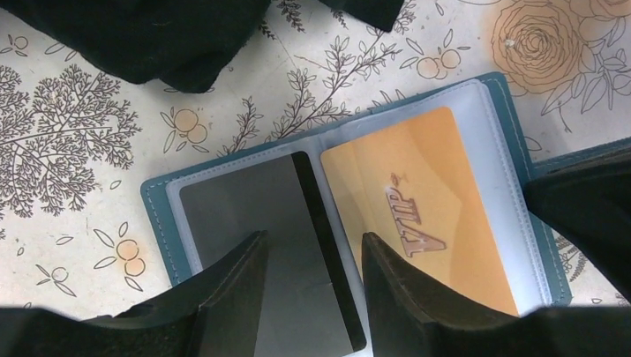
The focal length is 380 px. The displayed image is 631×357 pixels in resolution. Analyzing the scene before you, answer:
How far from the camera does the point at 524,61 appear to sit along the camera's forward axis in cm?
16.1

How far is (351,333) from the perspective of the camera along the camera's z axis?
6.13 inches

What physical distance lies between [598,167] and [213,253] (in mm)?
140

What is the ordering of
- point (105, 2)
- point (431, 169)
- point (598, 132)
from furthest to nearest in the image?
point (598, 132)
point (431, 169)
point (105, 2)

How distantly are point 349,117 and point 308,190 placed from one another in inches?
1.42

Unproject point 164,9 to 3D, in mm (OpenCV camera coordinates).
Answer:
(-41, -46, 105)

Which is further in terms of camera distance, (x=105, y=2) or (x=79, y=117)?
(x=79, y=117)

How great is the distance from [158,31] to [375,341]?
10.8 centimetres

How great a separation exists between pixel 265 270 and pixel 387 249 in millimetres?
47

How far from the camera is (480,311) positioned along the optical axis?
0.073 m

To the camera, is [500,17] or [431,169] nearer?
[431,169]

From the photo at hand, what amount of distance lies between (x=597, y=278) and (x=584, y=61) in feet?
0.309

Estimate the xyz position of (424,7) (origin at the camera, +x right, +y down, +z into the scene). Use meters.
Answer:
(0.046, -0.072, 0.162)

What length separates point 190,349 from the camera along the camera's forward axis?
0.197 feet

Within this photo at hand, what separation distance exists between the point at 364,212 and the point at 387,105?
1.88 inches

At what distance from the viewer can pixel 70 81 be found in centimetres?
16.3

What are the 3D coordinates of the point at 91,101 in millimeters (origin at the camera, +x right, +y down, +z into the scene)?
(-95, -33, 163)

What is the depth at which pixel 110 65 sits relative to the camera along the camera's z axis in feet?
0.357

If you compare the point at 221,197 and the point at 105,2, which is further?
the point at 221,197

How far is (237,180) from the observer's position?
15.6cm

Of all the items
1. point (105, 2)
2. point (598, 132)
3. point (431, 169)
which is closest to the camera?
point (105, 2)

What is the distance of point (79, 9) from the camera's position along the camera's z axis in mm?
110

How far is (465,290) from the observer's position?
14.0cm
